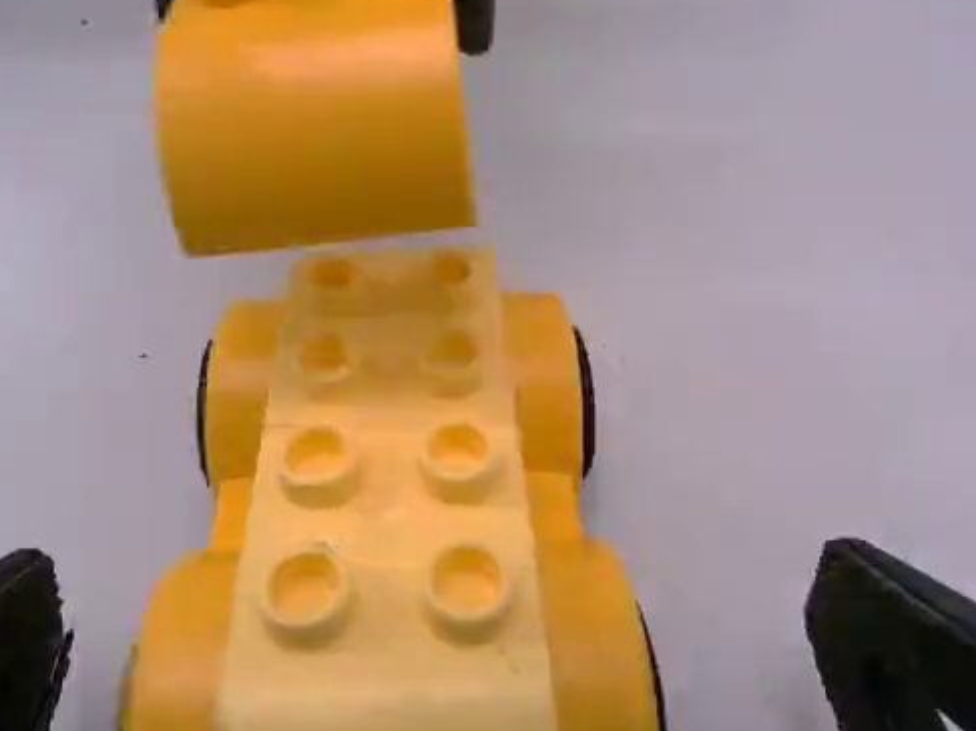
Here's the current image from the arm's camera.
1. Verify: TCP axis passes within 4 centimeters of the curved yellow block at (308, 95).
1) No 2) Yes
1
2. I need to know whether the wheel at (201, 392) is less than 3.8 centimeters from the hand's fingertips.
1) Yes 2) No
2
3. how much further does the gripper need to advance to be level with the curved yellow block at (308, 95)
7 millimeters
